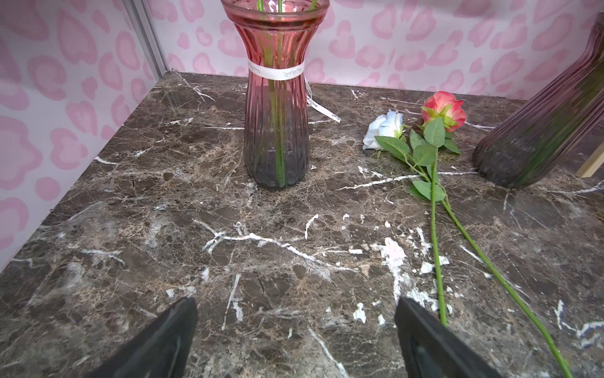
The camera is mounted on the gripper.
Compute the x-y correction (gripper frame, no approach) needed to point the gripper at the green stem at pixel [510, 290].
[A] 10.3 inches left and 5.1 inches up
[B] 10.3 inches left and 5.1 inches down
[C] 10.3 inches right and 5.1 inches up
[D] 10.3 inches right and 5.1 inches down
[D] 10.3 inches right and 5.1 inches down
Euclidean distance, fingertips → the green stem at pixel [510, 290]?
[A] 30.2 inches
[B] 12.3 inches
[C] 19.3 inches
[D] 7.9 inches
[B] 12.3 inches
